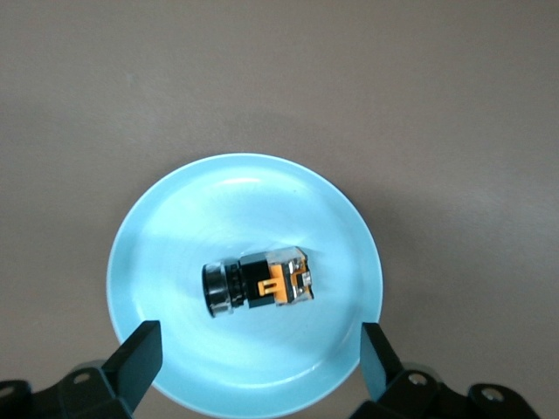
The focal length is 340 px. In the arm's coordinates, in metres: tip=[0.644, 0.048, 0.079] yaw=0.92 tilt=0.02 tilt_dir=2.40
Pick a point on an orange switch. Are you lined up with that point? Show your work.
Orange switch: at (262, 285)
Going straight down, the gripper lands at: (265, 308)
Gap right in the image: about -0.001 m
Gap up in the image: about 0.016 m
Image right, in the arm's axes = (cos(yaw), sin(yaw)) = (cos(0.92), sin(0.92)) = (0.606, 0.796)
Image up, in the arm's axes = (-sin(yaw), cos(yaw)) = (-0.796, 0.606)
Move = gap right * image right + gap up * image up = -0.001 * (0.606, 0.796) + 0.016 * (-0.796, 0.606) = (-0.013, 0.009) m
New position = tip + move = (0.644, 0.048) + (-0.013, 0.009) = (0.631, 0.057) m
Distance to move = sqrt((-0.013)^2 + 0.009^2) = 0.016 m
Lined up (within 0.02 m)? 0.016 < 0.02, so yes
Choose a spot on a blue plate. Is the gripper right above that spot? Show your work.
Blue plate: at (174, 219)
Going straight down, the gripper lands at: (265, 308)
Gap right in the image: about -0.062 m
Gap up in the image: about 0.055 m
Image right, in the arm's axes = (cos(yaw), sin(yaw)) = (cos(0.92), sin(0.92)) = (0.606, 0.796)
Image up, in the arm's axes = (-sin(yaw), cos(yaw)) = (-0.796, 0.606)
Move = gap right * image right + gap up * image up = -0.062 * (0.606, 0.796) + 0.055 * (-0.796, 0.606) = (-0.081, -0.016) m
New position = tip + move = (0.644, 0.048) + (-0.081, -0.016) = (0.563, 0.032) m
Distance to move = sqrt((-0.081)^2 + (-0.016)^2) = 0.083 m
Lined up (within 0.02 m)? 0.083 >= 0.02, so no
